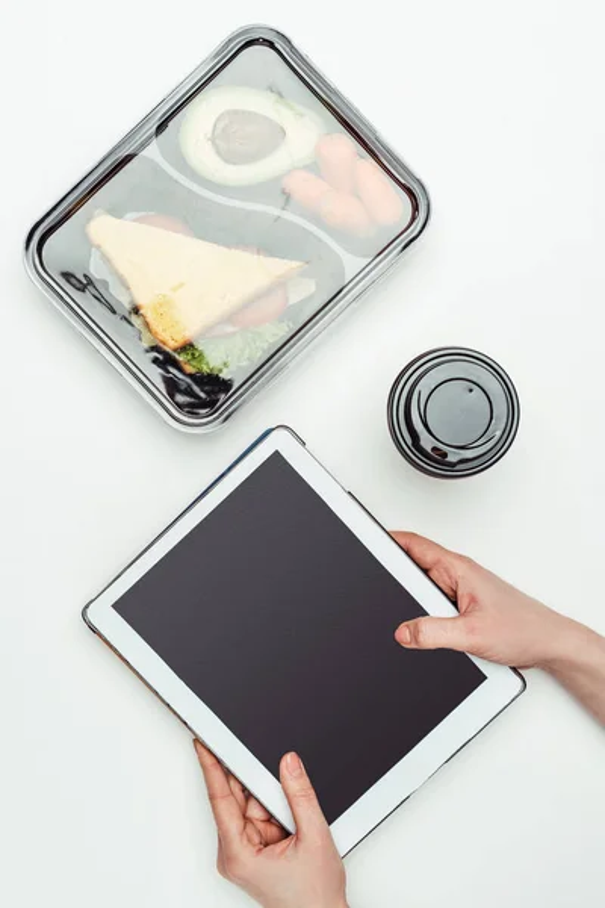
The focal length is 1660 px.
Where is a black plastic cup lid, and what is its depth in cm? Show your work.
Location: (452, 412)
Edge pixels: (389, 419), (518, 404)
Size in the image = √((518 − 389)² + (419 − 404)²) = 130 px
Actual size ≈ 8.8 cm
Depth = focal length × actual size / size in the image = 1660 × 8.8 / 130 = 112.4 cm
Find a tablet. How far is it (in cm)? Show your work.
Location: (297, 639)
Edge pixels: (176, 521), (433, 772)
Size in the image = √((433 − 176)² + (772 − 521)²) = 359 px
Actual size ≈ 24.5 cm
Depth = focal length × actual size / size in the image = 1660 × 24.5 / 359 = 113.3 cm
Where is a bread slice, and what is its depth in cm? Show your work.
Location: (183, 276)
Edge pixels: (89, 239), (288, 279)
Size in the image = √((288 − 89)² + (279 − 239)²) = 203 px
Actual size ≈ 13.9 cm
Depth = focal length × actual size / size in the image = 1660 × 13.9 / 203 = 113.7 cm
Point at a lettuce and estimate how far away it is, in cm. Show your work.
Location: (232, 348)
Edge pixels: (186, 362), (289, 329)
Size in the image = √((289 − 186)² + (362 − 329)²) = 108 px
Actual size ≈ 7.5 cm
Depth = focal length × actual size / size in the image = 1660 × 7.5 / 108 = 115.3 cm
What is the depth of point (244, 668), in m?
1.13
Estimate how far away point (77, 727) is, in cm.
116.8
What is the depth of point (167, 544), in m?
1.13
